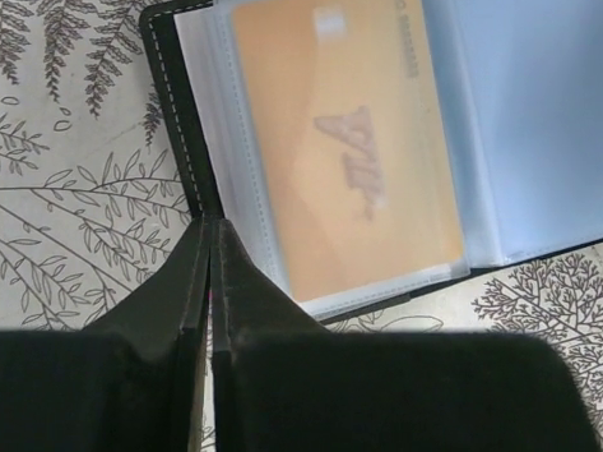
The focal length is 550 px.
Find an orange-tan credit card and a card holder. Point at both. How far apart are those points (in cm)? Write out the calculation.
Orange-tan credit card: pixel (332, 41), depth ≈ 15.1 cm
Card holder: pixel (561, 169), depth ≈ 15.9 cm
Offset across the image ≈ 7.7 cm
Depth offset = 15.9 − 15.1 = 0.8 cm
Straight-line distance = √(offset across the image² + depth offset²) = √(7.7² + 0.8²) = 7.7 cm
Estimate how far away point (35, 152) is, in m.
0.163
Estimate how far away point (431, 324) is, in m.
0.174
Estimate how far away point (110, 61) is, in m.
0.162
